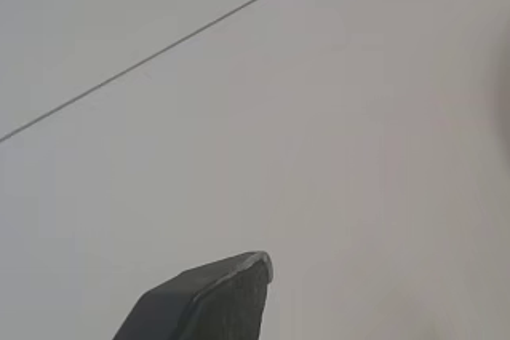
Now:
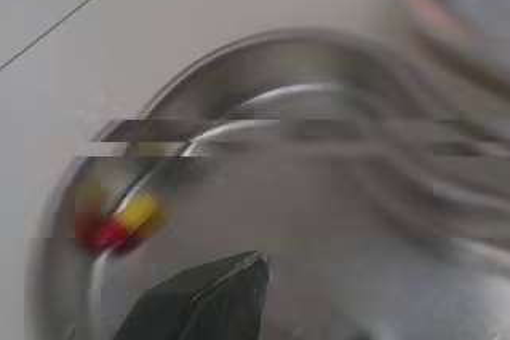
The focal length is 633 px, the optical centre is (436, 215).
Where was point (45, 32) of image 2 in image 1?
out of view
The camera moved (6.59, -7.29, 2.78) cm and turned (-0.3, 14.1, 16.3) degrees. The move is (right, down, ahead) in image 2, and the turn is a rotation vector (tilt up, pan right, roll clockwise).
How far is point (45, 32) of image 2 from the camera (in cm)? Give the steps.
In image 1: out of view, so can't triangulate
Depth by eye: about 26.2 cm
